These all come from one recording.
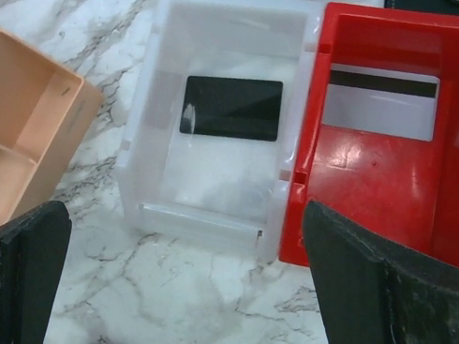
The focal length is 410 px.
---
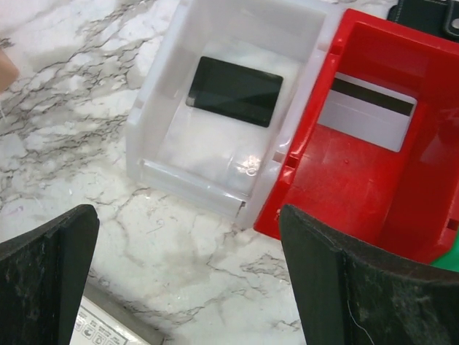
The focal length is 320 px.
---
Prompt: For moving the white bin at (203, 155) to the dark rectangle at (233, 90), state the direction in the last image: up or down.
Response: up

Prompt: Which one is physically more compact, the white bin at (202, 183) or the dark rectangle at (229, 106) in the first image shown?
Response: dark rectangle

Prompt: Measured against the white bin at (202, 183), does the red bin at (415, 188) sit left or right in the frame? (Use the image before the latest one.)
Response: right

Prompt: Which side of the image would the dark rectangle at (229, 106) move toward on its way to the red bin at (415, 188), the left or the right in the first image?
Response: right

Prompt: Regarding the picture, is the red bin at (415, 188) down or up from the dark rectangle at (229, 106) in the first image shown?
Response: down

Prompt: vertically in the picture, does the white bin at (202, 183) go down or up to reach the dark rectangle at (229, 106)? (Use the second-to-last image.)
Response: up

